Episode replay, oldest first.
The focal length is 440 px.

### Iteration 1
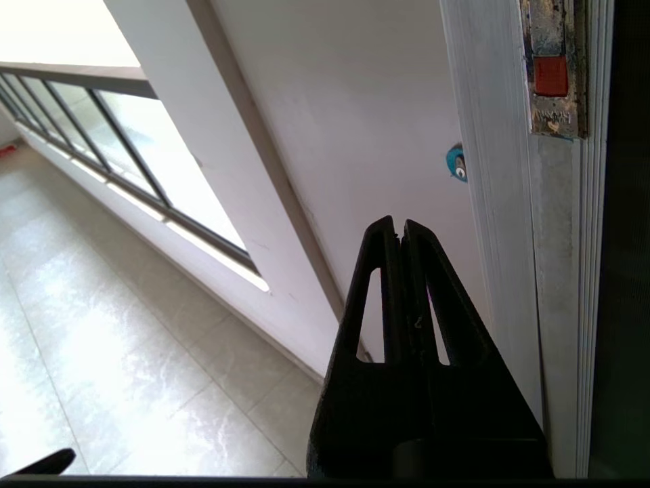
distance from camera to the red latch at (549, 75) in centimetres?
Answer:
17 cm

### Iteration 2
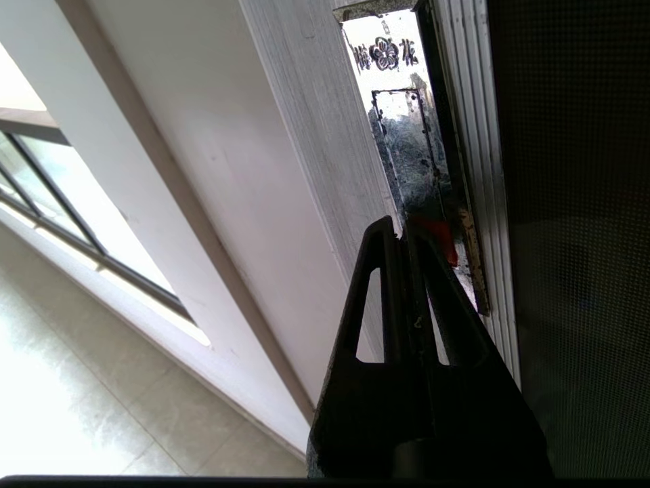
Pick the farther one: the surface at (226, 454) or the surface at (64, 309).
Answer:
The surface at (64, 309)
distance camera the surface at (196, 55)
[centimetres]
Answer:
56 cm

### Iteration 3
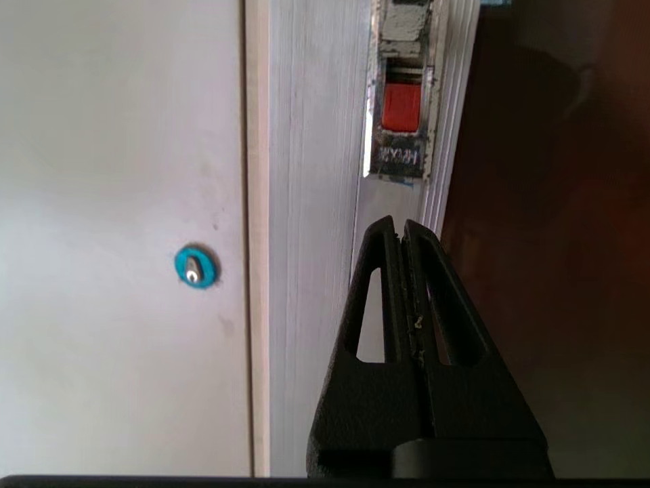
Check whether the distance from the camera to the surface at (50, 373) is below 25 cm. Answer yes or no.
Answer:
No
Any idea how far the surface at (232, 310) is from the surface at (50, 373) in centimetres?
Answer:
30 cm

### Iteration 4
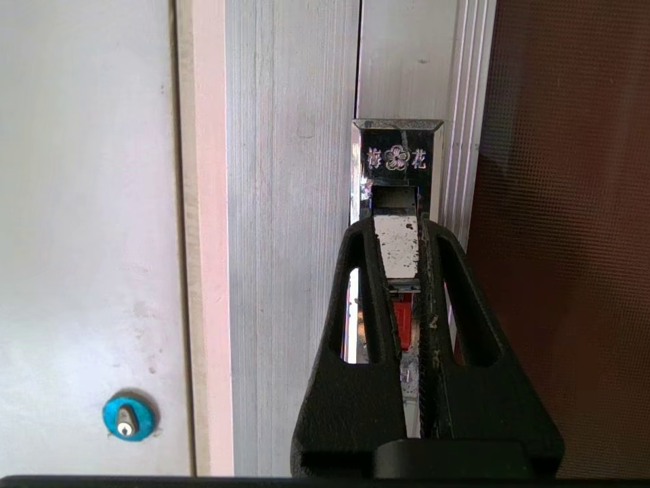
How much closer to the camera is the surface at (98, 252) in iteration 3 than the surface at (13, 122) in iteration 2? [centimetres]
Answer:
105 cm
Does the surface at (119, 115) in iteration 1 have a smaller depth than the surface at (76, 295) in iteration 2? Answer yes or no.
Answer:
Yes
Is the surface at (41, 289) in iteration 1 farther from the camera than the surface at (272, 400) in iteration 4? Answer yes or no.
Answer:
Yes
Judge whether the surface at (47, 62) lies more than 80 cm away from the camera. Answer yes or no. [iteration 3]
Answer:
No
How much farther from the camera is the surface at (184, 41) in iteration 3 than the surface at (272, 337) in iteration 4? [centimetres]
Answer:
25 cm
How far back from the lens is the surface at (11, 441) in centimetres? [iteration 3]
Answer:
69 cm
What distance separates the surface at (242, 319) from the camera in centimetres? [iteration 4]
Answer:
17 cm
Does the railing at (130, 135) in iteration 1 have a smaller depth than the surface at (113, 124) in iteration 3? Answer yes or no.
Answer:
No
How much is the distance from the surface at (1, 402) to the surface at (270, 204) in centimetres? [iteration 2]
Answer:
250 cm
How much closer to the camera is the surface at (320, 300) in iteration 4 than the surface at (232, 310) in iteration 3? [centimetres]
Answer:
35 cm
